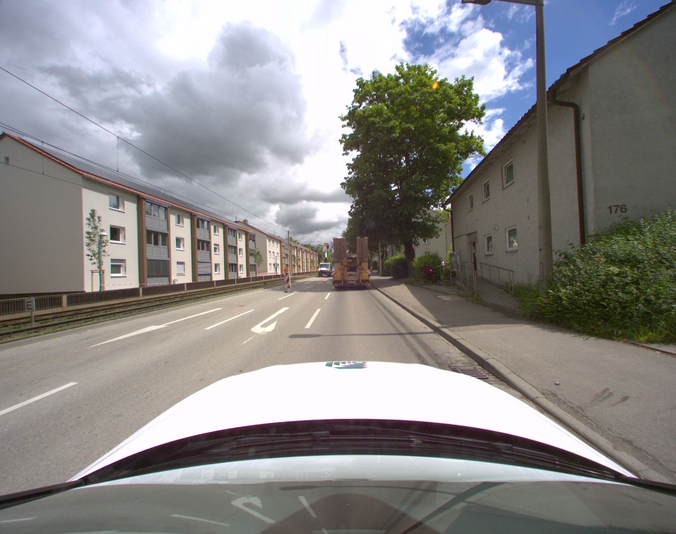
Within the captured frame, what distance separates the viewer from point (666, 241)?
484 cm

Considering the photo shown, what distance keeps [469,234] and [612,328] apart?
11.9 metres

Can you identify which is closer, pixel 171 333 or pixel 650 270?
pixel 650 270

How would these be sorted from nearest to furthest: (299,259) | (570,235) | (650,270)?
(650,270) < (570,235) < (299,259)

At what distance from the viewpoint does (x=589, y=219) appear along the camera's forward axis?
658 cm

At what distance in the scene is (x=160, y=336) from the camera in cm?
603

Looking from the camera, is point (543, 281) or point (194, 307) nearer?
point (543, 281)

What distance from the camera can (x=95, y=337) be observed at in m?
6.05

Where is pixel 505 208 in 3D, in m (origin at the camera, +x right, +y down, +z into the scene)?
(7.09, -2.46, 11.01)

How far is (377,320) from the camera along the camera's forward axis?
7.24 meters

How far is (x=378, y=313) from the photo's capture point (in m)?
8.38

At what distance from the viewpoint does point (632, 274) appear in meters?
4.64

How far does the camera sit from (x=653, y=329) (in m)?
4.12

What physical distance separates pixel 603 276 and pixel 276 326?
7.09 metres

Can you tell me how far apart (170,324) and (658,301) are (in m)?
10.7

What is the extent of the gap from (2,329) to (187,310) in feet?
16.9

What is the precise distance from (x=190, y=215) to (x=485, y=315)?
31587mm

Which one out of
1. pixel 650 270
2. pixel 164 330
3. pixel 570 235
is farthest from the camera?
pixel 570 235

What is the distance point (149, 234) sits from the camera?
24.8m

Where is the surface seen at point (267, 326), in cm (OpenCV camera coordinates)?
(-203, 162, 683)

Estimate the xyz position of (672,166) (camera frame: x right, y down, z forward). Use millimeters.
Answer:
(8011, -2376, 6149)

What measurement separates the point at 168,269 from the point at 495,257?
27569 mm

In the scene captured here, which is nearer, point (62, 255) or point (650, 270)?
point (650, 270)
